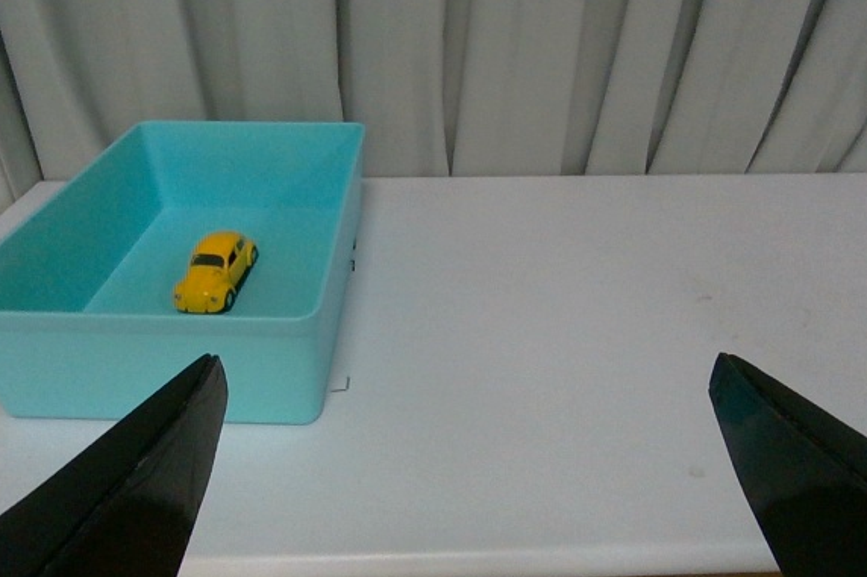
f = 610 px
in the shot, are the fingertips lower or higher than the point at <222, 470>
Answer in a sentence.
In the shot, the fingertips appear higher than the point at <222, 470>.
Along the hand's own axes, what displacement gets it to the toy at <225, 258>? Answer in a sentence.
In the gripper's frame, the offset from the fingertips to the toy at <225, 258> is 6.1 inches left, 7.9 inches down and 13.5 inches forward.
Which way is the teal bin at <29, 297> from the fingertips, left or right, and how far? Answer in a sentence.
To line the gripper up with the teal bin at <29, 297>, it needs to move 11.2 inches left.
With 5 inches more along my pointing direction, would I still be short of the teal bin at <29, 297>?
yes
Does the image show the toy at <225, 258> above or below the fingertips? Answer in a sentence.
In the image, the toy at <225, 258> is above the fingertips.
